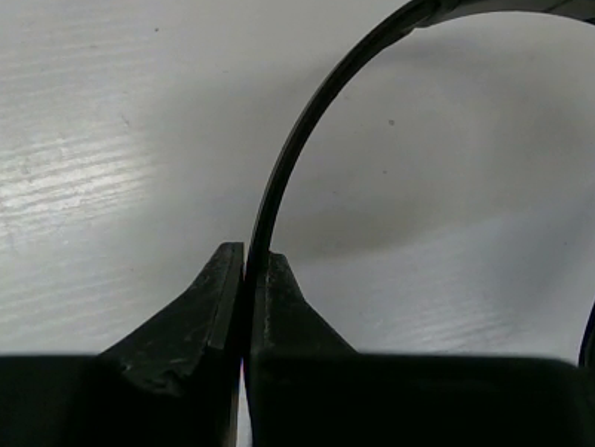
From where the picture was taken, the surface at (490, 241) is about 28.3 cm away.
Depth comparison of the surface at (368, 327) and the surface at (8, 140): the farther is the surface at (368, 327).
The surface at (52, 101) has a depth from the camera of 23.5 cm.
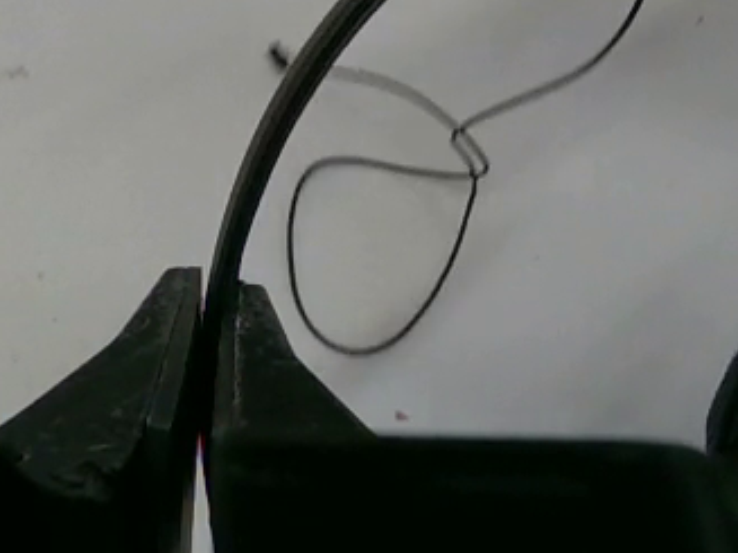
From where the picture was taken, the surface at (427, 152) is about 47.5 cm away.
The surface at (398, 104) has a depth from the camera of 48.3 cm.
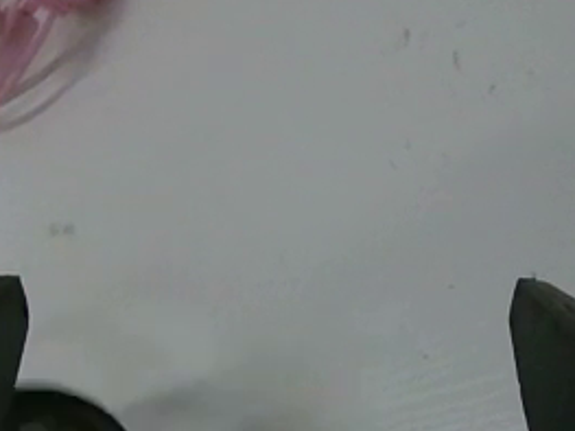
From where the picture was taken, the surface at (81, 425) is about 34.6 cm away.
The surface at (14, 7) has a depth from the camera of 57.3 cm.
